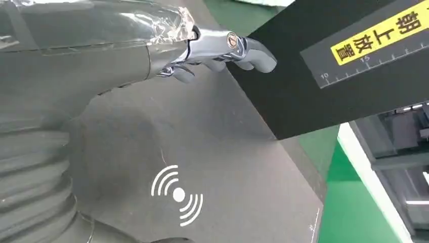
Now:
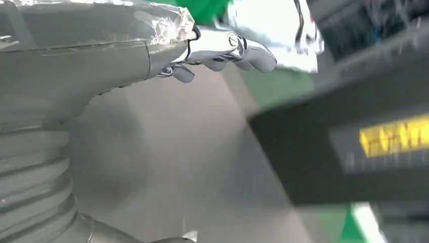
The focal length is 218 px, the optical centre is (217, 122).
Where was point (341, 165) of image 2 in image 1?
[315, 81]
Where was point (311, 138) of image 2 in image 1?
[284, 59]
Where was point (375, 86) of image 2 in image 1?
out of view
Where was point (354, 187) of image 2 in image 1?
[330, 101]
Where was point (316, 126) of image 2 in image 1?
[286, 43]
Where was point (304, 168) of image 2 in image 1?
[281, 93]
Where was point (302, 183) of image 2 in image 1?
[281, 109]
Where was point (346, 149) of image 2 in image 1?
[318, 62]
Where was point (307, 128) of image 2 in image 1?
[278, 48]
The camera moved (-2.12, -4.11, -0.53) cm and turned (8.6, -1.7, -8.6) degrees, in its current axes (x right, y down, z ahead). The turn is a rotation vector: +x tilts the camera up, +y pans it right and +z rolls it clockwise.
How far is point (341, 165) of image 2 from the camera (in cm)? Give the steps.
Match in image 1: (315, 81)
Lens distortion: small
Without the rotation = (315, 81) rotated by (-8.6, 1.7, 8.6) degrees = (324, 129)
Shift in y = 129 − 165 = -36 px
Pixels from centre = 129 − 122 = 7 px
Depth = (focal length × move down − pixels from centre × move ahead) / shift = (218 × (-4.11) − 7 × (-0.53)) / (-36) = (-895.98 − (-3.71)) / (-36) = -892.27 / (-36) = 24.8 cm
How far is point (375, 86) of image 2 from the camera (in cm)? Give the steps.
Match in image 1: out of view, so can't triangulate
Depth ≈ 19.6 cm
